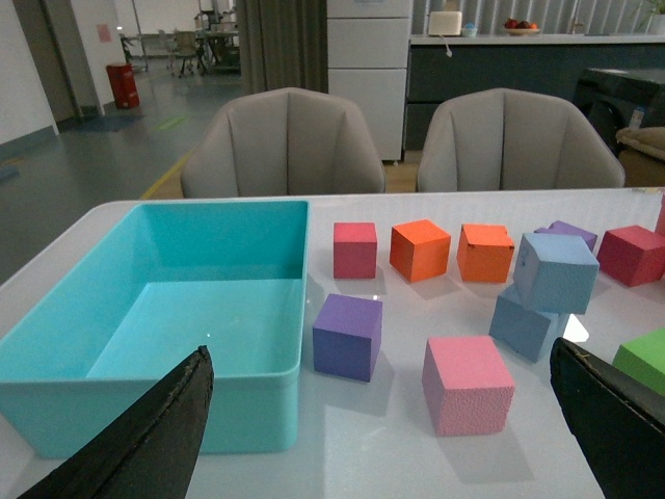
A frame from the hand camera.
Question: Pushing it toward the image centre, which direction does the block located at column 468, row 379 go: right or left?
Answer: Left

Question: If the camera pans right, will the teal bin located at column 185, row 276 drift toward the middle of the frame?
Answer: No

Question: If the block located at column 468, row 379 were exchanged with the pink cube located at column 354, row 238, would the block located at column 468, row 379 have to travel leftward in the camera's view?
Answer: Yes

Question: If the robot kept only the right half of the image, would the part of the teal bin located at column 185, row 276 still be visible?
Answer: No

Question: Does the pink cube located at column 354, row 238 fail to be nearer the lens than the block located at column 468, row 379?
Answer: Yes

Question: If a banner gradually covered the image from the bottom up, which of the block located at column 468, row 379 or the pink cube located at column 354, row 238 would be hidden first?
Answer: The block

